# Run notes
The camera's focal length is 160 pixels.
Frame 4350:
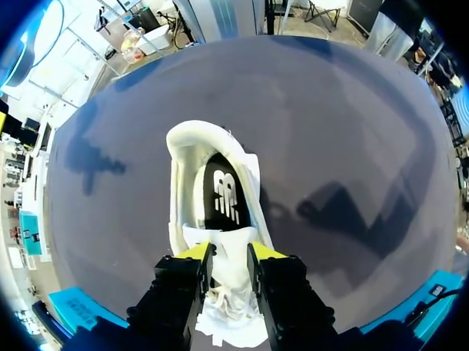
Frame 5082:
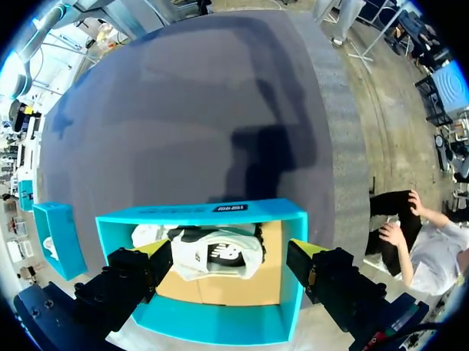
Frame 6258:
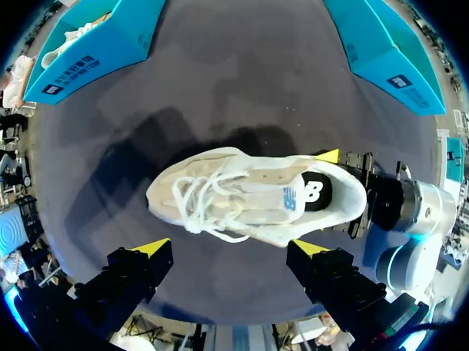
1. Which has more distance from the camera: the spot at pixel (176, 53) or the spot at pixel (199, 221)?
The farther one is the spot at pixel (176, 53).
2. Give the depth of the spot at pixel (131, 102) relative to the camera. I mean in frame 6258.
About 22.6 centimeters.
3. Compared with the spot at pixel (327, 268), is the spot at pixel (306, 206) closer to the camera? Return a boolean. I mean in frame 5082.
False
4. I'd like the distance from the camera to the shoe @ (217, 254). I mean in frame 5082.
About 28.8 centimeters from the camera.
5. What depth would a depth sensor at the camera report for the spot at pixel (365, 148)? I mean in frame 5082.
31.6 centimeters, roughly.
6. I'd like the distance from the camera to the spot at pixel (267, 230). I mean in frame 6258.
I'd estimate 16.0 centimeters.
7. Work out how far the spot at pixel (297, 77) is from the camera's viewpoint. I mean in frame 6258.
Depth: 22.7 centimeters.
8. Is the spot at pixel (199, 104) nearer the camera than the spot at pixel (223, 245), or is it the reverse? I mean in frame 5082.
the spot at pixel (223, 245)
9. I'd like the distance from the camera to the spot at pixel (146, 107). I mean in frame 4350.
It's 26.9 centimeters away.
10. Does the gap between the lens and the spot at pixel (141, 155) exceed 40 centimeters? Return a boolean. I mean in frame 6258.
False
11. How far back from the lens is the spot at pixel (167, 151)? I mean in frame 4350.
That's 24.1 centimeters.
